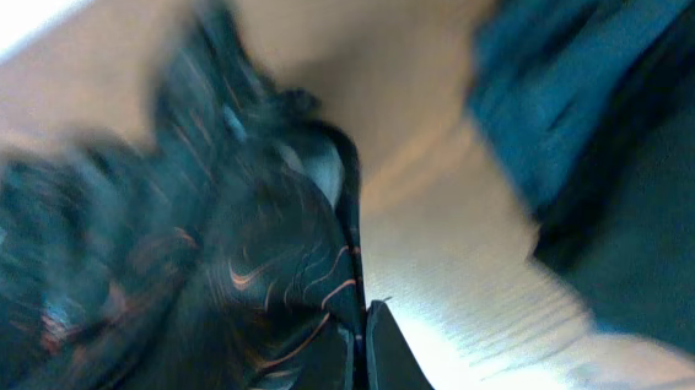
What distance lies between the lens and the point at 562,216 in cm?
27.6

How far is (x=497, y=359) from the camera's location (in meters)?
0.325

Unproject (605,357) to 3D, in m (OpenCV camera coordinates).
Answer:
(0.203, 0.127, 0.306)

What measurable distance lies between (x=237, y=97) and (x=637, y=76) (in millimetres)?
314

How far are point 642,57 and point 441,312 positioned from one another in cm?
23.3

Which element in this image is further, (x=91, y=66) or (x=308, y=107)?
(x=91, y=66)

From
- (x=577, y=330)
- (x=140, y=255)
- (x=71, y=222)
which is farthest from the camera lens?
(x=71, y=222)

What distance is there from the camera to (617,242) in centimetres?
22.6

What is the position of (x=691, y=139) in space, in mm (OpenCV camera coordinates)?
(183, -30, 205)

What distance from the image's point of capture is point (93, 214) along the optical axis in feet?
1.341

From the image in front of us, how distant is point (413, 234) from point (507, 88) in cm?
13.8

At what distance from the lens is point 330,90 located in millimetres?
356

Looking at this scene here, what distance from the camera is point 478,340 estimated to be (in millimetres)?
328

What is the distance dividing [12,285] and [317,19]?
41.8 centimetres

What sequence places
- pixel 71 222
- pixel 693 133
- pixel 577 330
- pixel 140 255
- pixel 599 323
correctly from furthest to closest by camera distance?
pixel 71 222 > pixel 140 255 > pixel 577 330 > pixel 599 323 > pixel 693 133

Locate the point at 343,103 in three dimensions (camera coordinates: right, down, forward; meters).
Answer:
(-0.004, -0.081, 0.353)

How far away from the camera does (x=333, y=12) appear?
13.96 inches

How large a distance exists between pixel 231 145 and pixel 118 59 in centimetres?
16.0

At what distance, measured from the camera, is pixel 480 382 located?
328mm

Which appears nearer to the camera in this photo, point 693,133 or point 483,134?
point 693,133

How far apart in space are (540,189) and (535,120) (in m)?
0.060

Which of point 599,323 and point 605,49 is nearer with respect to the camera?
point 605,49

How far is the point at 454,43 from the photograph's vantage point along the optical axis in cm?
33.1
